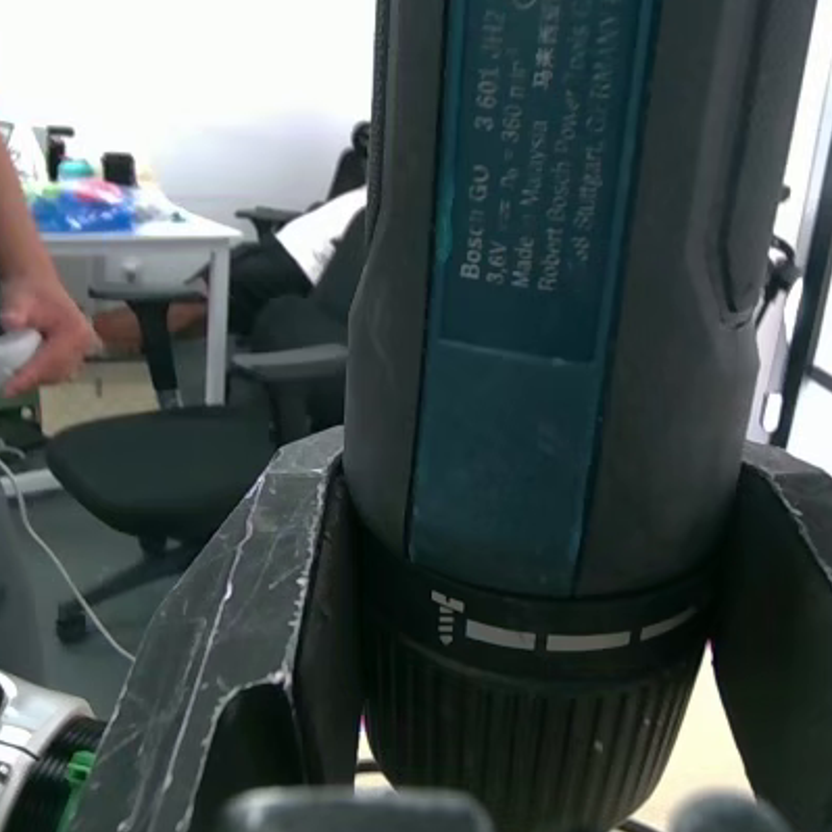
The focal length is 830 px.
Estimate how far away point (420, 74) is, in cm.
6.2
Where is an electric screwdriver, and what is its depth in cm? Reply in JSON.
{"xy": [597, 26], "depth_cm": 5.8}
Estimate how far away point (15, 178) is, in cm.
77.4
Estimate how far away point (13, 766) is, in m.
0.251
